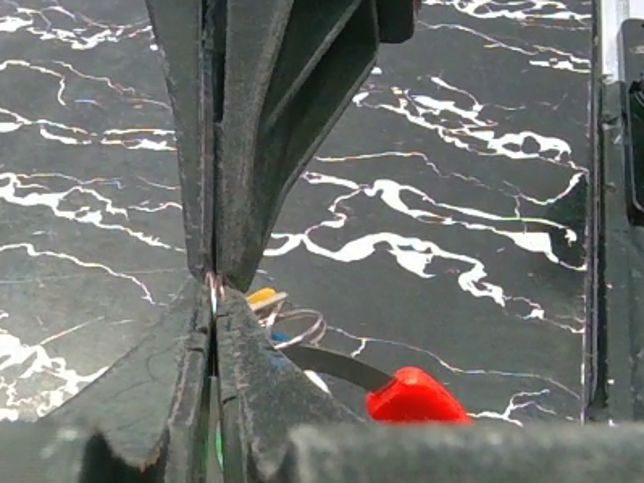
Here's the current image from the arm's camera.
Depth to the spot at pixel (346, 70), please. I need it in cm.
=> 18.3 cm
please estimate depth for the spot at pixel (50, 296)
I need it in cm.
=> 32.0 cm
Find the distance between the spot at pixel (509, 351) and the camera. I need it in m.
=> 0.317 m
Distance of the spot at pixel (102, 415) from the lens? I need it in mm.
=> 76 mm
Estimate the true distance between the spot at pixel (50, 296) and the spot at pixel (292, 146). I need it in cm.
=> 19.8 cm
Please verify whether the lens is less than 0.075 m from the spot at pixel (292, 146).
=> no
